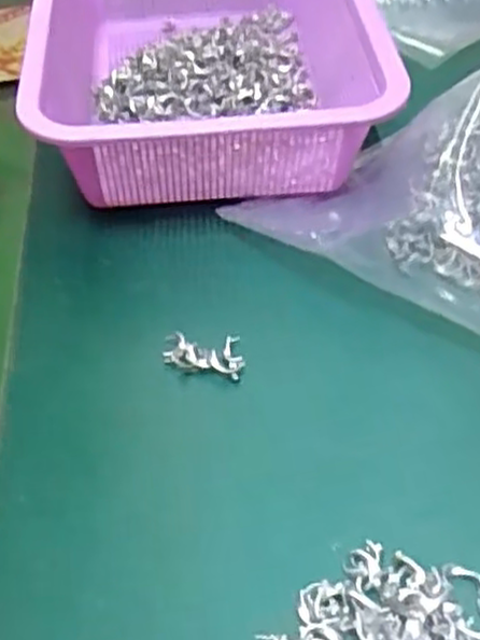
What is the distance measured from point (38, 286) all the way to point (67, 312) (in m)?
0.029

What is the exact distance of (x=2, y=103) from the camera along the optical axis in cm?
175.9

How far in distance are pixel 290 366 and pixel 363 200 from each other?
0.129 metres

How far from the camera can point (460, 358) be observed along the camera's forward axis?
1.367ft

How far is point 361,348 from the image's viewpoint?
419 mm

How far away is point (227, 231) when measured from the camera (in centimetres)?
47.7

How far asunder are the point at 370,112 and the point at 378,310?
107 mm

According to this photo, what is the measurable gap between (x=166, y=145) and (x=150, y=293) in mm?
98

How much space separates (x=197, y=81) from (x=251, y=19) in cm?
13.0

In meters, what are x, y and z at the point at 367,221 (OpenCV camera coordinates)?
(0.075, -0.058, 0.479)

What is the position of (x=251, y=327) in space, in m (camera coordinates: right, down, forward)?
(0.006, 0.004, 0.435)

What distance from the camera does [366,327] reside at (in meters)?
0.427

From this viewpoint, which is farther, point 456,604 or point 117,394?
point 117,394

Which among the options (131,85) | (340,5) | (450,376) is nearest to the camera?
(450,376)

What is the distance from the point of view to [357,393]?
0.406 m

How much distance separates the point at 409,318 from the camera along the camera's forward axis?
0.432 metres

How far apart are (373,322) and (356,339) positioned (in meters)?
0.016

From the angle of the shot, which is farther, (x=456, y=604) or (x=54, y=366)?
(x=54, y=366)

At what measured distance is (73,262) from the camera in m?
0.477

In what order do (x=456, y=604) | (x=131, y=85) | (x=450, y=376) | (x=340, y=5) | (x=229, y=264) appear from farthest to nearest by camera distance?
1. (x=340, y=5)
2. (x=131, y=85)
3. (x=229, y=264)
4. (x=450, y=376)
5. (x=456, y=604)

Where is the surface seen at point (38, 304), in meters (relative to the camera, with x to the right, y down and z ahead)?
(-0.117, -0.009, 0.457)

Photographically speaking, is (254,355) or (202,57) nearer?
(254,355)

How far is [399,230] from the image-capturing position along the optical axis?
0.477m
